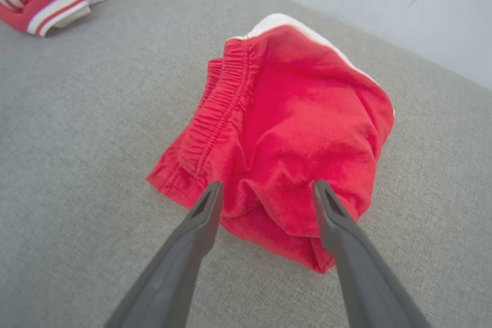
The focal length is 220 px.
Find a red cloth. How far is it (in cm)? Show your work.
Location: (290, 126)
Edges: (235, 234), (335, 49)
Span in the image = √((335 − 235)² + (234 − 49)²) = 210 px
Physical span ≈ 15.0 cm
Depth = focal length × physical span / span in the image = 220 × 15.0 / 210 = 15.7 cm
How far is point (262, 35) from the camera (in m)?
0.161
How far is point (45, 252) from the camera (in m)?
0.156
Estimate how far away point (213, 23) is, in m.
0.249
